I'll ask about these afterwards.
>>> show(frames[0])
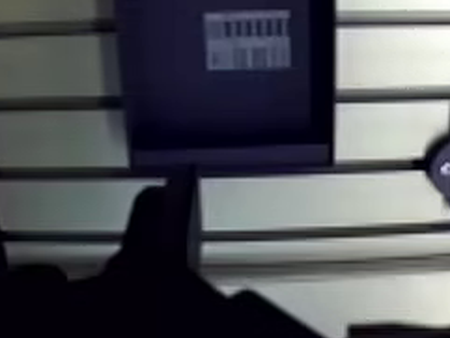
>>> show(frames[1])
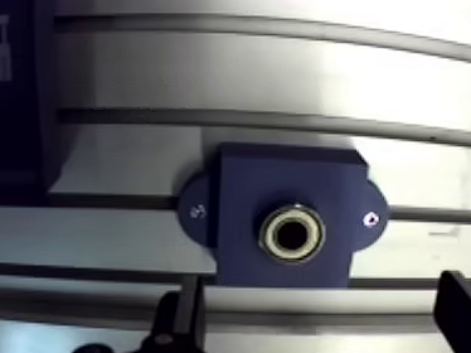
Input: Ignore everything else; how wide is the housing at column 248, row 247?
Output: Measured across, the housing at column 248, row 247 comes to 7.7 cm.
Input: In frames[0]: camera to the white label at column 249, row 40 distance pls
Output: Along the camera's viewing axis, the white label at column 249, row 40 is 43.0 cm out.
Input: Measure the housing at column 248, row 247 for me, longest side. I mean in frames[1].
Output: The actual length of the housing at column 248, row 247 is close to 11.8 cm.
